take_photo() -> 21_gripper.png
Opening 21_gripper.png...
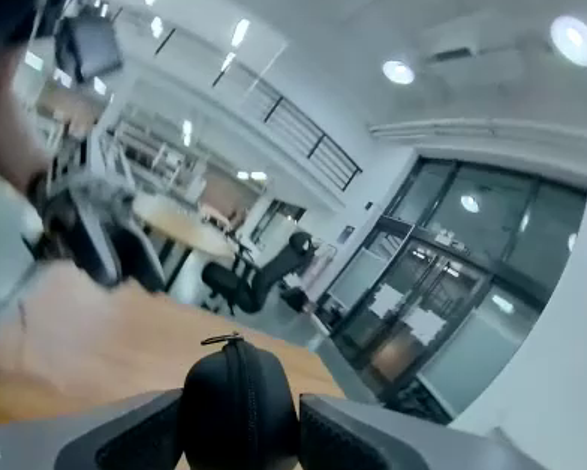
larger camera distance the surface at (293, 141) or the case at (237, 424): the surface at (293, 141)
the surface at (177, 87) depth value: 3.57 metres
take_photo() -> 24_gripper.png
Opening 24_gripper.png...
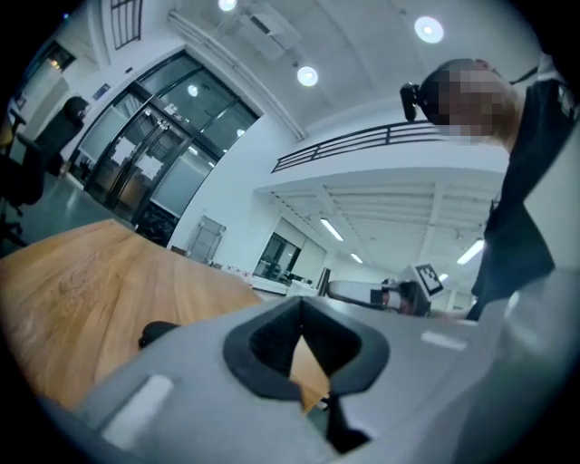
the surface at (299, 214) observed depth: 4.30 metres
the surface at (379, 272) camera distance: 4.81 metres
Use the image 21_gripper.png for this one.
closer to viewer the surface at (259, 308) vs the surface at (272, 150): the surface at (259, 308)
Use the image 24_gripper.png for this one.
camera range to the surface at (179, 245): 2.44 metres
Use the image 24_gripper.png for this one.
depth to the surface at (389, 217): 2.31 metres
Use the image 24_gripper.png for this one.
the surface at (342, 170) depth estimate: 1.72 metres
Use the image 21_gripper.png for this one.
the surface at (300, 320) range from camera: 3.91 metres
